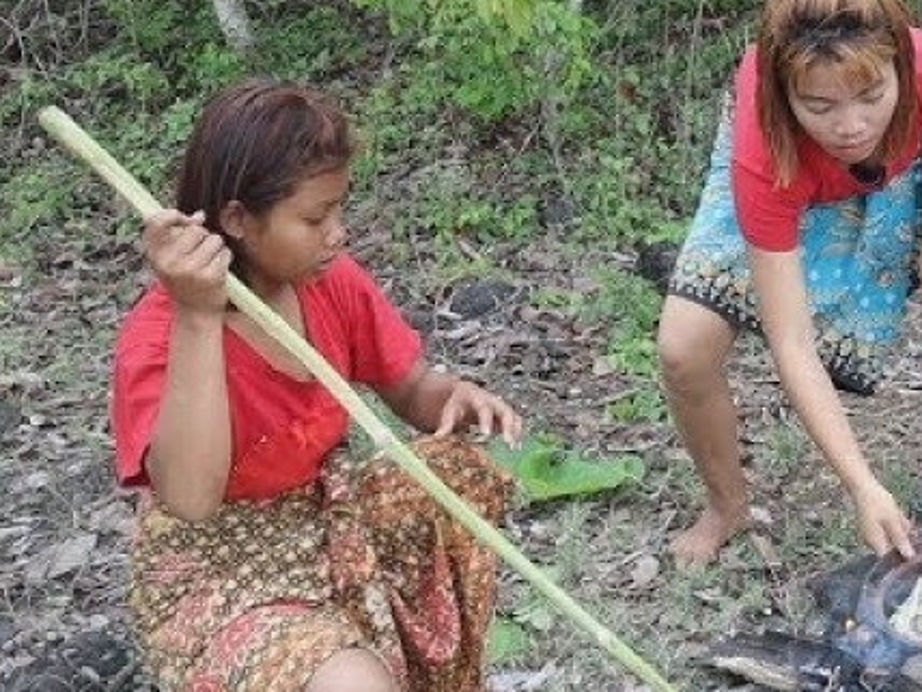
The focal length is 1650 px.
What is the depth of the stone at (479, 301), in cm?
510.9
